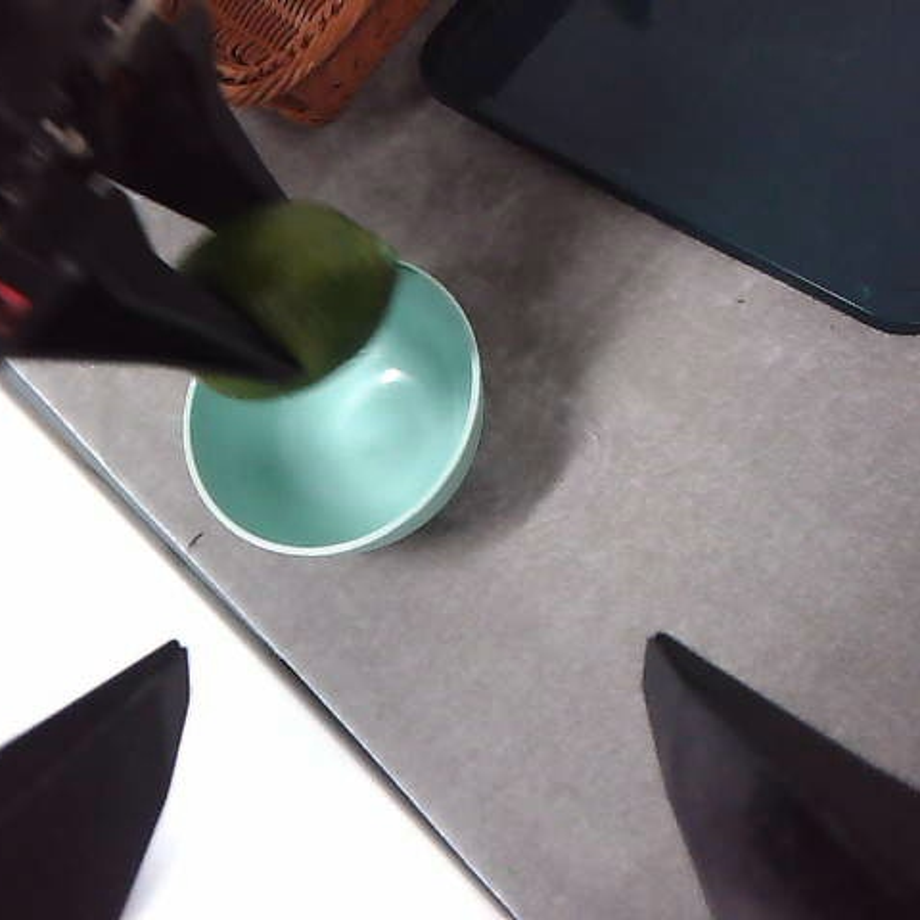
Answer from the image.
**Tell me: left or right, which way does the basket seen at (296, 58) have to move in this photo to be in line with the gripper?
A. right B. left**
A

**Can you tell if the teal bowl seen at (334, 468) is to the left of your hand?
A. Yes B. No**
A

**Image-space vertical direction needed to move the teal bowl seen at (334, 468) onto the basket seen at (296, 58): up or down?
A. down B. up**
B

